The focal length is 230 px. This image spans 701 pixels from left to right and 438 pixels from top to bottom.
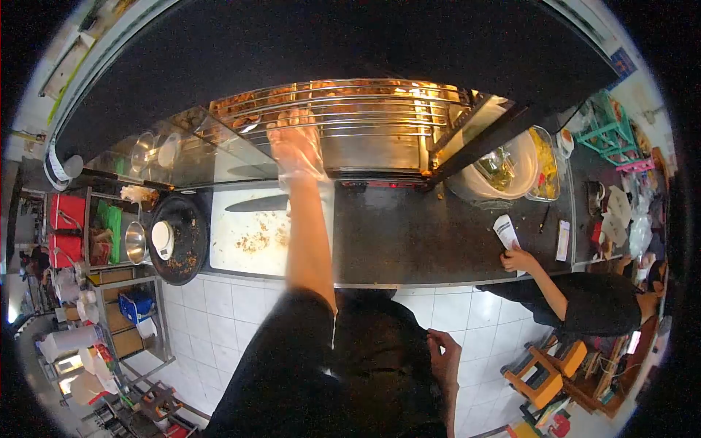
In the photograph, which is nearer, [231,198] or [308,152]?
[308,152]

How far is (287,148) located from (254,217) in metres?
0.365

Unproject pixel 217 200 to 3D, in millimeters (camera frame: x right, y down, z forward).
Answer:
(-440, -92, 702)

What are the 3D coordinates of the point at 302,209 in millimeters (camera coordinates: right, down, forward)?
(-67, -30, 378)

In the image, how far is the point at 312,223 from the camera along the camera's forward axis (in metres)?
0.374

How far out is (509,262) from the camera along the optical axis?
0.581 metres

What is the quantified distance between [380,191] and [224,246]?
549 millimetres

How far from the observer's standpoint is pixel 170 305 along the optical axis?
155.2 centimetres

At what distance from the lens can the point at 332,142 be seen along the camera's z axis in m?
0.585

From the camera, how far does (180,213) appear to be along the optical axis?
0.702 m

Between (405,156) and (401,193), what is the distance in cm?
13.9

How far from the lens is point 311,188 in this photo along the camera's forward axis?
1.276 ft

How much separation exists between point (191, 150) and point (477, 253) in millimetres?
1051

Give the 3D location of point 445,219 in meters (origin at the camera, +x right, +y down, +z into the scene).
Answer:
(0.322, -0.023, 0.644)

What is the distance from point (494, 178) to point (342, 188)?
1.516 feet

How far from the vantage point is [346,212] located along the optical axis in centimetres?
67.2

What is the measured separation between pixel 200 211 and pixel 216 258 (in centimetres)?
18.5

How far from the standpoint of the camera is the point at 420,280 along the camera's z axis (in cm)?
65.2

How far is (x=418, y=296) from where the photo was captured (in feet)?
4.469
